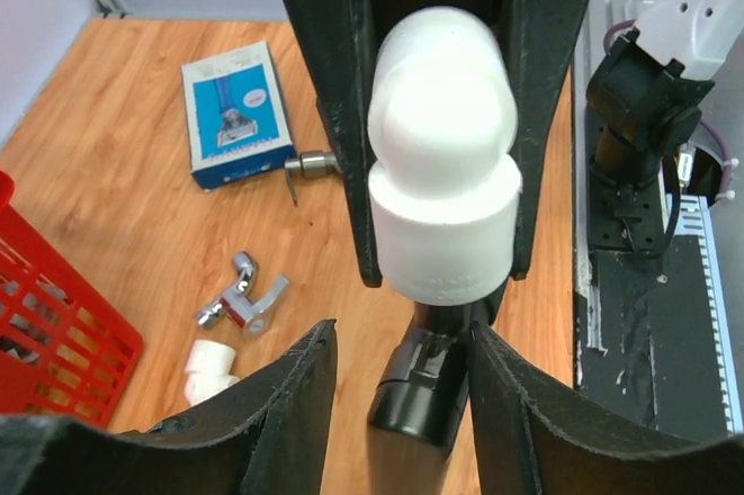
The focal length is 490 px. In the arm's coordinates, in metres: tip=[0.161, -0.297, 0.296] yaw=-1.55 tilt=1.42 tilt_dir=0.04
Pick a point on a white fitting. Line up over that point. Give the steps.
White fitting: pixel (209, 354)
Spot straight below the gripper: (401, 331)
Error right in the picture ≈ -0.200 m
Error up in the picture ≈ 0.090 m (measured in the arm's xy plane; from this camera angle, the point appears below the landing spot)
Picture right, in the arm's axes = (cos(yaw), sin(yaw)) = (cos(-1.55), sin(-1.55)) = (0.021, -1.000)
Picture up, in the arm's axes = (-sin(yaw), cos(yaw)) = (1.000, 0.021)
Move = error right × picture right + error up × picture up = -0.200 × (0.021, -1.000) + 0.090 × (1.000, 0.021) = (0.086, 0.202) m
Target = tip + move = (0.161, -0.297) + (0.086, 0.202) = (0.247, -0.095) m
Distance to move = √(0.086² + 0.202²) = 0.220 m
Already lined up (within 0.02 m)? 0.220 ≥ 0.02, so no
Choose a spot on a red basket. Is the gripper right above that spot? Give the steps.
Red basket: pixel (30, 348)
Spot straight below the gripper: (401, 331)
Error right in the picture ≈ -0.275 m
Error up in the picture ≈ 0.061 m (measured in the arm's xy plane; from this camera angle, the point appears below the landing spot)
Picture right, in the arm's axes = (cos(yaw), sin(yaw)) = (cos(-1.55), sin(-1.55)) = (0.021, -1.000)
Picture up, in the arm's axes = (-sin(yaw), cos(yaw)) = (1.000, 0.021)
Move = error right × picture right + error up × picture up = -0.275 × (0.021, -1.000) + 0.061 × (1.000, 0.021) = (0.055, 0.276) m
Target = tip + move = (0.161, -0.297) + (0.055, 0.276) = (0.216, -0.021) m
Distance to move = √(0.055² + 0.276²) = 0.281 m
Lined up (within 0.02 m)? 0.281 ≥ 0.02, so no
